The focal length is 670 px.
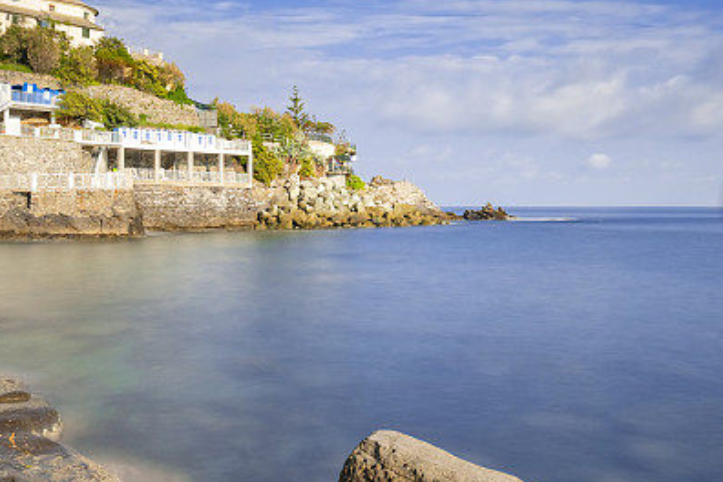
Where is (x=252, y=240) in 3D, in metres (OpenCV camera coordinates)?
(-6.68, -0.17, 42.47)

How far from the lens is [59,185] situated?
1505 inches

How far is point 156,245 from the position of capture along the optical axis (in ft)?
120

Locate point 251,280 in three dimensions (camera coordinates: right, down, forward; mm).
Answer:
(-4096, 1413, 25712)

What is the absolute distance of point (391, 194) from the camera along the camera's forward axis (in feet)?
239

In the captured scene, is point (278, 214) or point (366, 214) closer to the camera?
point (278, 214)

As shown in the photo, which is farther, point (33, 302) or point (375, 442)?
point (33, 302)

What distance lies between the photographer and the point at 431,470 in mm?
4528

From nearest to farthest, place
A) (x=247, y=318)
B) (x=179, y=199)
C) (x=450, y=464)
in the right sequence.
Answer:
(x=450, y=464), (x=247, y=318), (x=179, y=199)

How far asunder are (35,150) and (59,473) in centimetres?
3787

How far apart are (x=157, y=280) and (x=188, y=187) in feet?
74.7

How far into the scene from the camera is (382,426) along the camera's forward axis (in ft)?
32.7

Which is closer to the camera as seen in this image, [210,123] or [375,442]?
[375,442]

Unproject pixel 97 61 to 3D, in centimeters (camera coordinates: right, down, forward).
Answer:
(-2137, -1481, 5526)

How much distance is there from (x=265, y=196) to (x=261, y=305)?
31.0 metres

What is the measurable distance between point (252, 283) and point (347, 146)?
50.7 metres

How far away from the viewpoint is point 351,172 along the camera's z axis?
75361mm

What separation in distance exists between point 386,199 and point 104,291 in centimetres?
4829

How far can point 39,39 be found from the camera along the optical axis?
52.1m

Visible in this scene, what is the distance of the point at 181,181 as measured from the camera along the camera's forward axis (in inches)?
1803

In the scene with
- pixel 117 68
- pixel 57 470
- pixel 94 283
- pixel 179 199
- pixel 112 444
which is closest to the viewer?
pixel 57 470

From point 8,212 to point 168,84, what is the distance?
27739 millimetres

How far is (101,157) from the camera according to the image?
143 ft
